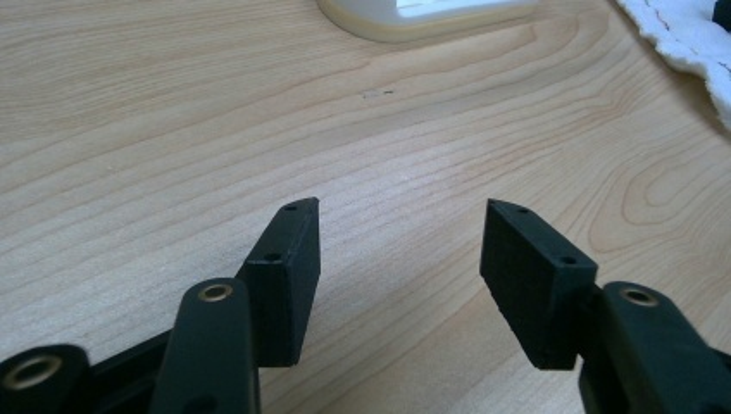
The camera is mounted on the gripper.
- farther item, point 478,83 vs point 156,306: point 478,83
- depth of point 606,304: 6cm
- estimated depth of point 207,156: 14cm
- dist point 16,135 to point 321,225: 11cm
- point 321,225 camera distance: 13cm
